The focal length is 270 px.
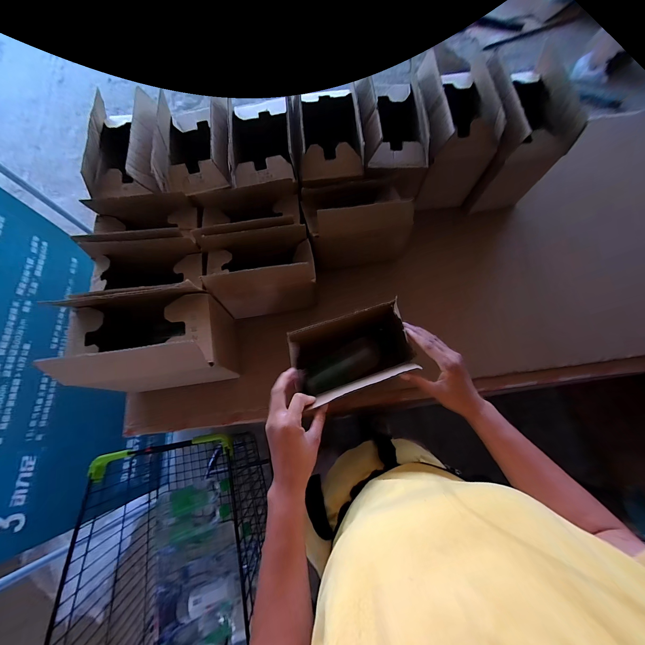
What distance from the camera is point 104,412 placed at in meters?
0.840

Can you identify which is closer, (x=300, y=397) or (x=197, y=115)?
(x=300, y=397)

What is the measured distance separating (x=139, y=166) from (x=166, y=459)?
2.548 feet

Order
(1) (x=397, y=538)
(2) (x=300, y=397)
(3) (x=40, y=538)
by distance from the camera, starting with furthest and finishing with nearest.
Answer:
(3) (x=40, y=538)
(2) (x=300, y=397)
(1) (x=397, y=538)

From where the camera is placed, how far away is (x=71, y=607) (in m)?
0.524

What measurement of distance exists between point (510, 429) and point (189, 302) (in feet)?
1.755

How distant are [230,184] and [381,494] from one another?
580 mm

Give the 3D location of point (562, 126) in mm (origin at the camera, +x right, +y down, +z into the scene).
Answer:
(484, -395, 547)

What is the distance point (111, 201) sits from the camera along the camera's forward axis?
1.678 feet

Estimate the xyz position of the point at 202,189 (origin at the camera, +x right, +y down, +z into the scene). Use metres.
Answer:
(-0.240, -0.265, 0.540)

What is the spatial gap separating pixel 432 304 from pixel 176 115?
1.087m

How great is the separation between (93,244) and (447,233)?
2.896 feet

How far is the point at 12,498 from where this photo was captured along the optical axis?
608mm

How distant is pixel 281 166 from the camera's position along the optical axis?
55.3 cm

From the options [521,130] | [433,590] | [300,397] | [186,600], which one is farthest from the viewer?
[186,600]

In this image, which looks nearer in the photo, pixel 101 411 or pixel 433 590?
pixel 433 590

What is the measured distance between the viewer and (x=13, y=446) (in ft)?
2.030

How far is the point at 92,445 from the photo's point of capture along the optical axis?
0.800 m

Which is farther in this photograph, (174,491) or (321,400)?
(174,491)

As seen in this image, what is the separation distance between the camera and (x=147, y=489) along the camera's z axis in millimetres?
752

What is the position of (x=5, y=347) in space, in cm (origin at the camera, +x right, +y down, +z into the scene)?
(-71.4, 5.7, 61.0)

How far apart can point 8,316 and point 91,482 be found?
420 mm

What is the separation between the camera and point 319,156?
0.545 m
